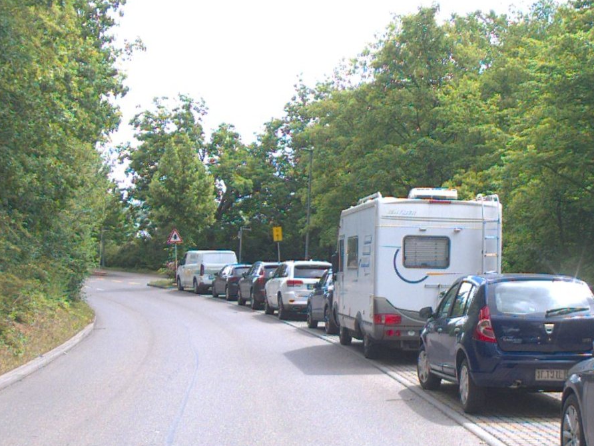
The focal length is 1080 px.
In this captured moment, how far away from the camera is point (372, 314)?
18.3 meters

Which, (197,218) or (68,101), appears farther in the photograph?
(197,218)

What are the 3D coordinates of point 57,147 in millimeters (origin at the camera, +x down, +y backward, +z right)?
(-1339, -20354, -4460)

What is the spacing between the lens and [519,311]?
1161 centimetres

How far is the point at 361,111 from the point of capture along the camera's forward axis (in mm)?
47276

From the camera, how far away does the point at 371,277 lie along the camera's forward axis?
18.9 metres

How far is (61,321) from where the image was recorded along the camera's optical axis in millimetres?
26426

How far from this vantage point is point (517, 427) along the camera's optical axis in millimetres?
10737

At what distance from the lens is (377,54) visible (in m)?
46.0

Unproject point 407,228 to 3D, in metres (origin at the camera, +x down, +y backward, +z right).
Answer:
(0.08, -18.16, 1.88)

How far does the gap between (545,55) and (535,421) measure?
14.9 meters

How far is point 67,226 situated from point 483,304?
71.5 ft

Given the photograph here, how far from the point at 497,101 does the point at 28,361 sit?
84.0ft

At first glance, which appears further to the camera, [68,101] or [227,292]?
[227,292]

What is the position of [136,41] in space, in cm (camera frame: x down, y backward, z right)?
(-384, -2425, -355)

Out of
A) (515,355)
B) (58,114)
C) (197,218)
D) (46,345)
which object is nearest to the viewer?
(515,355)

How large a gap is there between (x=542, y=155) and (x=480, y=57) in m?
26.0

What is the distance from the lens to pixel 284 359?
1999 centimetres

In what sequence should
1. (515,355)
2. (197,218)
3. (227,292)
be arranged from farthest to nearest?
1. (197,218)
2. (227,292)
3. (515,355)

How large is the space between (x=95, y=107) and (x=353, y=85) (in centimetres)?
3296

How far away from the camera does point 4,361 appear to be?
16899 millimetres

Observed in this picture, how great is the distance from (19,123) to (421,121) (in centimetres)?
3320

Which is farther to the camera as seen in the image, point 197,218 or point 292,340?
point 197,218
